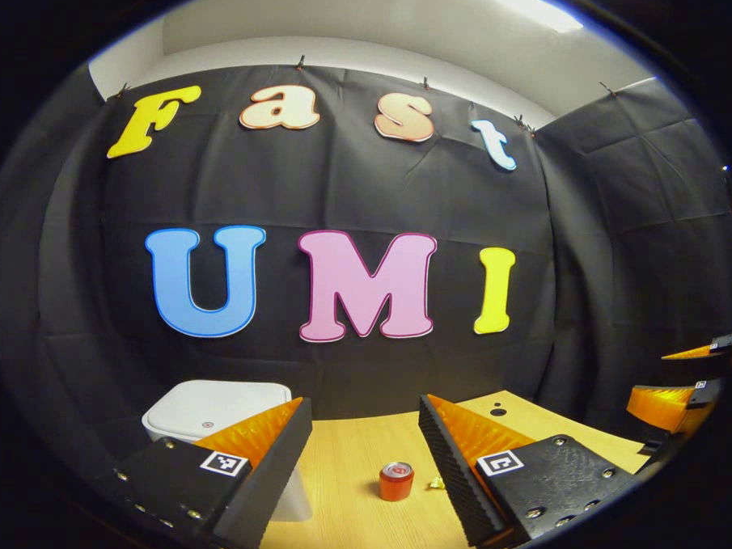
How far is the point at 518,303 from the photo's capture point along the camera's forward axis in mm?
780

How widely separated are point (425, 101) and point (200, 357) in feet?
3.898

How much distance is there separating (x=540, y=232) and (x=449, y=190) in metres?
0.437

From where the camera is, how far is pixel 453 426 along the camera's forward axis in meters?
0.103

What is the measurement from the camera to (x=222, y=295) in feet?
1.861

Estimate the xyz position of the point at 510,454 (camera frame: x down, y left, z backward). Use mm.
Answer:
(75, -54, -62)

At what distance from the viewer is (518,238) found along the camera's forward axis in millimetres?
783

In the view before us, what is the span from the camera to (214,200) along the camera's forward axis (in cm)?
55.5

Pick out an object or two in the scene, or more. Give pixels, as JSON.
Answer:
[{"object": "desk", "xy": [348, 525]}]

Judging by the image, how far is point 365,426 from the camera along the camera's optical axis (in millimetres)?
654

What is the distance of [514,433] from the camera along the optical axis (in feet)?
0.275

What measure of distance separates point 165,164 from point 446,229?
0.840 metres

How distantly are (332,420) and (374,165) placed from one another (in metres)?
0.868

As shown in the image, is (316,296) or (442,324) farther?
(442,324)

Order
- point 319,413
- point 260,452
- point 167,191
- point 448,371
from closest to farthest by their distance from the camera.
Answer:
point 260,452, point 167,191, point 319,413, point 448,371

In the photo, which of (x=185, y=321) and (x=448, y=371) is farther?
(x=448, y=371)

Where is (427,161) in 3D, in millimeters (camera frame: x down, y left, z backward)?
(-392, -187, -705)

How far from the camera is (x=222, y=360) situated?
578 millimetres
